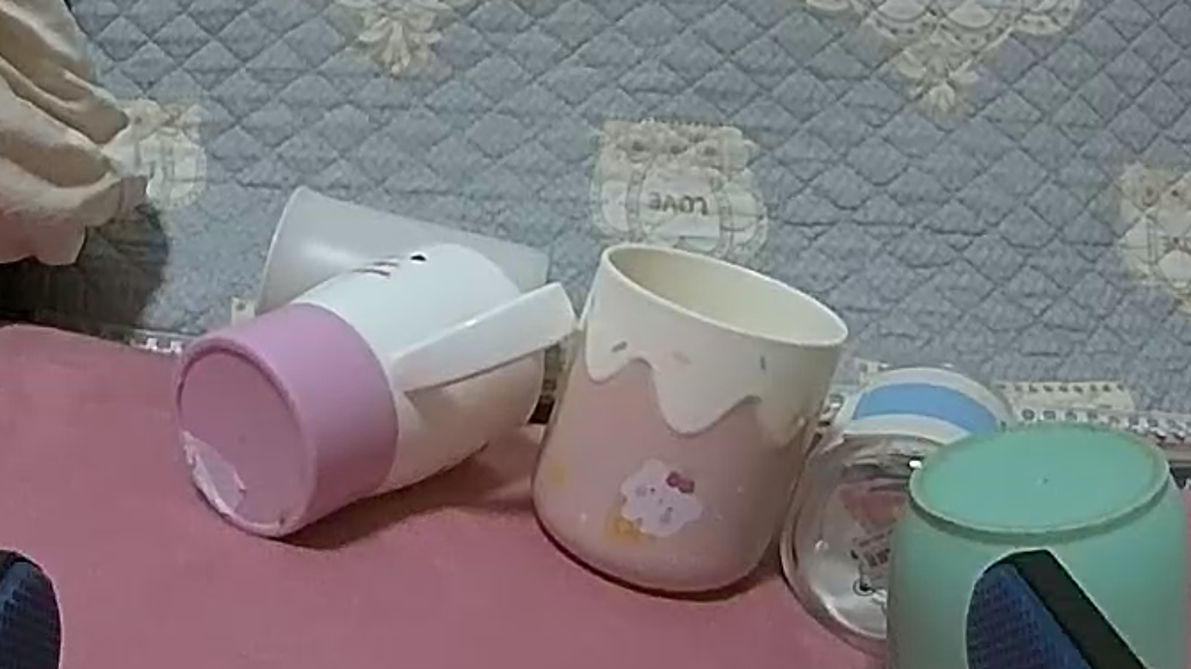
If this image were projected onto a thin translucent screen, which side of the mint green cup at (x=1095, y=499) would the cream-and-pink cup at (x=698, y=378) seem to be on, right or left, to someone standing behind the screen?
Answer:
right
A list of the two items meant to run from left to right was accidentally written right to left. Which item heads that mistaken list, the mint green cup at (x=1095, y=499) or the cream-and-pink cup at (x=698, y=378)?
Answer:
the mint green cup
